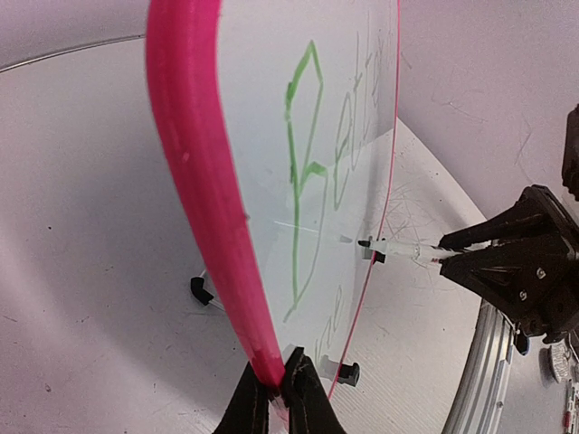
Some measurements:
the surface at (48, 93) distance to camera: 27.9 cm
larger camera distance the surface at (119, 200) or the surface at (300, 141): The surface at (119, 200)
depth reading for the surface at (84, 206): 24.2 cm
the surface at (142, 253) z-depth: 24.8 cm
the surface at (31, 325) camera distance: 17.0 cm
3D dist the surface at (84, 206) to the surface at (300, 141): 25.3 cm
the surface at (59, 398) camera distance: 15.4 cm
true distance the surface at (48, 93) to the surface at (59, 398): 32.7 cm
